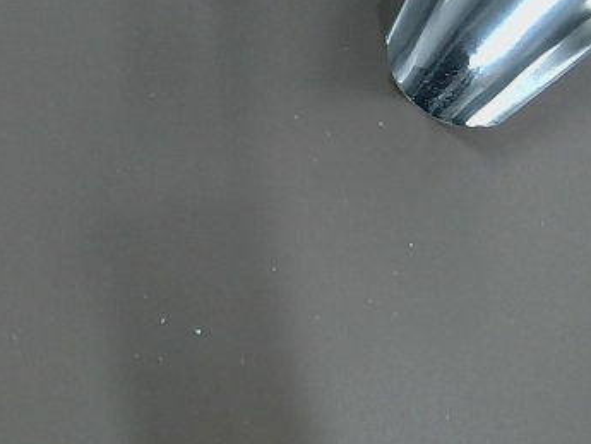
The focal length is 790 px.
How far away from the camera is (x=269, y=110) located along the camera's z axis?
41.2cm

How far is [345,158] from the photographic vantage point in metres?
0.410

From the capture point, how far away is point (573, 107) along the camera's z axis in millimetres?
401

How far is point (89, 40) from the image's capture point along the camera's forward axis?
0.418m

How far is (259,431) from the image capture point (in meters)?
0.416

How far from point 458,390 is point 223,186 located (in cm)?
15.6

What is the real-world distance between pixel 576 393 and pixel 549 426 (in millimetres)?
21

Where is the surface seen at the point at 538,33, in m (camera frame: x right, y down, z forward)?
(0.115, -0.090, 0.378)

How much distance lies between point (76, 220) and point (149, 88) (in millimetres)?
81

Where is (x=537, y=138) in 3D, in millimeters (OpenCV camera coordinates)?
(120, -42, 403)

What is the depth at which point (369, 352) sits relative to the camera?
1.348ft

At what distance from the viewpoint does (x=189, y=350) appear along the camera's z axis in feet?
1.369

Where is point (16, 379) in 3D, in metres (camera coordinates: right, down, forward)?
(-0.150, 0.085, 0.424)

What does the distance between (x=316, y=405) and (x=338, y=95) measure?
0.159 metres

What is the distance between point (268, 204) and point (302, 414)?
0.353 ft

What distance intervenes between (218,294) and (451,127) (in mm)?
147

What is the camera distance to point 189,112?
41.5 centimetres

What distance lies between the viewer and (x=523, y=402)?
40.6cm
